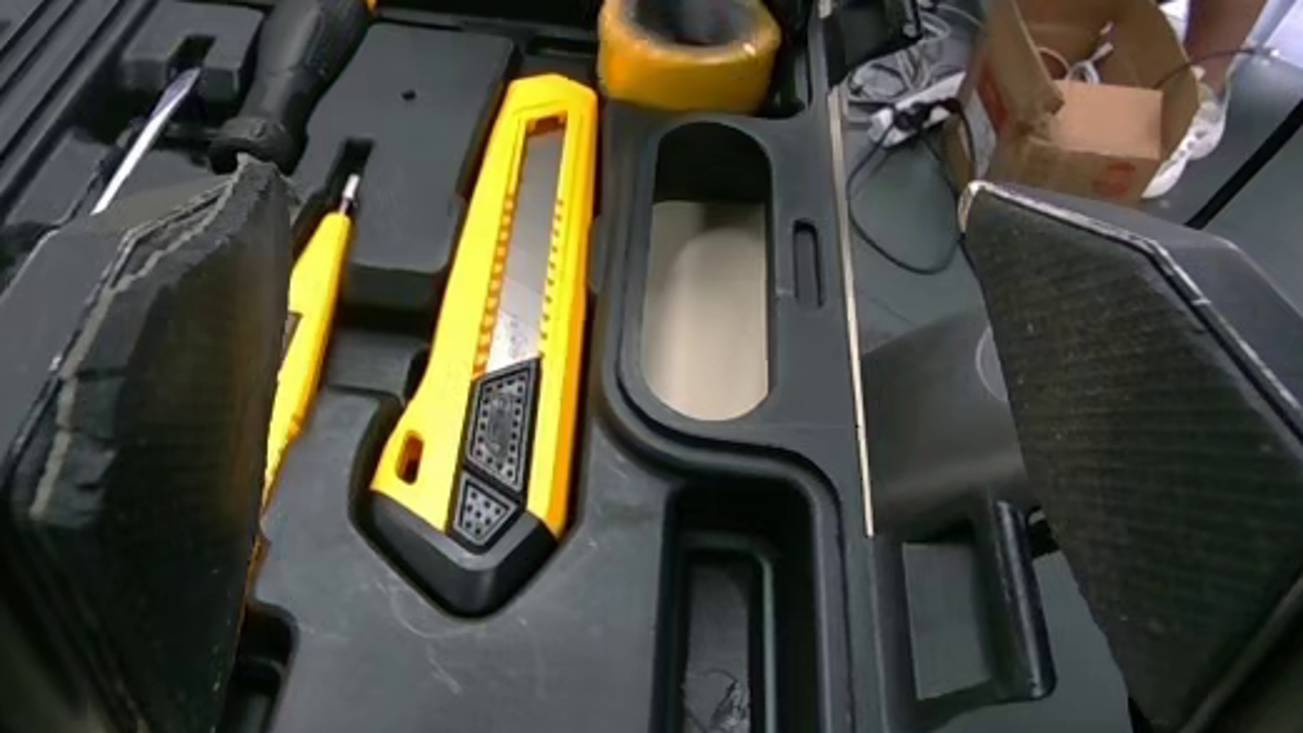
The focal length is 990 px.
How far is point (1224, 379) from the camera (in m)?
0.06
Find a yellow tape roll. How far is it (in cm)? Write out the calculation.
Position in the image: (691, 71)
Edges: (598, 46), (779, 46)
Size in pixels = 779 − 598 = 181 px
Physical size ≈ 4.5 cm
Distance from the camera = focal length × physical size / size in pixels = 990 × 4.5 / 181 = 24.6 cm
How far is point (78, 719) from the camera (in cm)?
6.3
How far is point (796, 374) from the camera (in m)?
0.18
